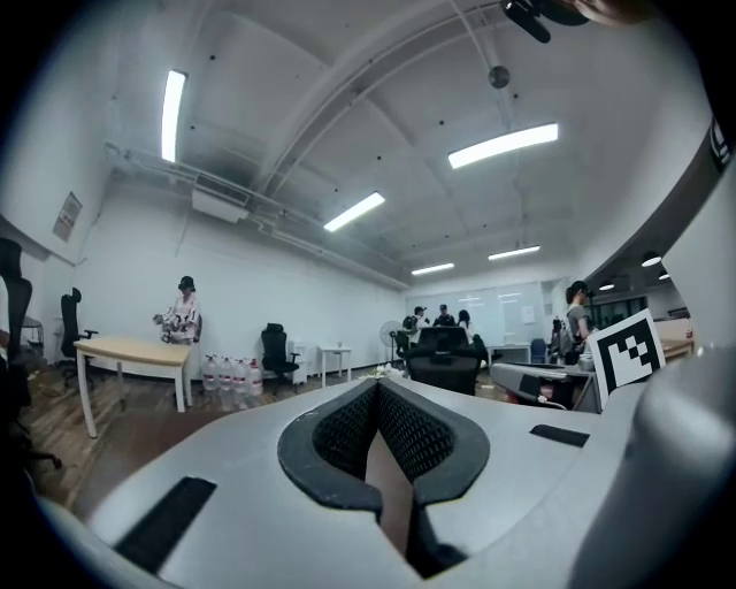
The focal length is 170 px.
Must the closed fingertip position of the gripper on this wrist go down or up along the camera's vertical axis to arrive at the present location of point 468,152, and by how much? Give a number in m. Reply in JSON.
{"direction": "up", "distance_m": 1.501}

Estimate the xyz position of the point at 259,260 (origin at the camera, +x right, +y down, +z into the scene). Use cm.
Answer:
(-231.1, -65.4, 308.5)

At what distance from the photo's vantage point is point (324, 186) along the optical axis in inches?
115.62

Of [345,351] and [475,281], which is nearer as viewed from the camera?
[345,351]

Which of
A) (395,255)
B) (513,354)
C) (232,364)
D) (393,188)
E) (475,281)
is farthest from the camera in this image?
(395,255)

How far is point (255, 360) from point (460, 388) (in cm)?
306.6

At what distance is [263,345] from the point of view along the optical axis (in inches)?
107.78

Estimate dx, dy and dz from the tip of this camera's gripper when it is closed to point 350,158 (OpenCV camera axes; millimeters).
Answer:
(-405, -2211, 2252)

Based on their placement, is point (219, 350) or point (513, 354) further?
point (513, 354)

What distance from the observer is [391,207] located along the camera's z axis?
3619mm

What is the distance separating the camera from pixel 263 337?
275.9 cm

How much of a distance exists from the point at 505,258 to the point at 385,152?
4.67 metres

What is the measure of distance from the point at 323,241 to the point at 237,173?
2.42 metres

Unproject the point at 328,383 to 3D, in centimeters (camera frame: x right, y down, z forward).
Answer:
(-94.9, 184.2, 325.1)

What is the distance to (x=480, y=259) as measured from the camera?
5.15 meters

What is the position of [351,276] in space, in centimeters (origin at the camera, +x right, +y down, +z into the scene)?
(-68.1, -47.7, 496.1)

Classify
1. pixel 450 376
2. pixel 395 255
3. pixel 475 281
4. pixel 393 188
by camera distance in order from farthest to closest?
pixel 395 255 → pixel 475 281 → pixel 393 188 → pixel 450 376

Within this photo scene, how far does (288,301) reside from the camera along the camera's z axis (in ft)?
11.39

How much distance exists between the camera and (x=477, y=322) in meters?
4.78

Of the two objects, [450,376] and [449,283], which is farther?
[449,283]

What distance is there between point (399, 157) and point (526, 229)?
13.447 feet

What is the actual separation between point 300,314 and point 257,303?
96.4 cm

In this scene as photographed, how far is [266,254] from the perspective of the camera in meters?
3.21

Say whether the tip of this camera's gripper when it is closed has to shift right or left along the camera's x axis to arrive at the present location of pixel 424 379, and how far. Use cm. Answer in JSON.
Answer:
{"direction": "right", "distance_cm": 34.0}

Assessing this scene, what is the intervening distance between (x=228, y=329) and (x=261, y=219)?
2.04 metres

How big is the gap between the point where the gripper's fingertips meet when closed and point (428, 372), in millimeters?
1158

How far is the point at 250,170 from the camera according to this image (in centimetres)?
219.3
